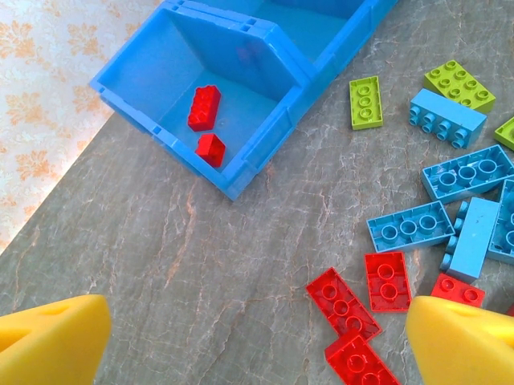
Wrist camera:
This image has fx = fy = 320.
**Question:** To crop this photo so the red lego at (332, 296) is cut out but the light blue brick at (455, 123) stays in, which side should be trimmed: right or left?
**Answer:** left

**Question:** The arm must reach the red lego at (332, 296), starting from the light blue brick at (455, 123); which direction across the image is that, left or right?
**Answer:** left

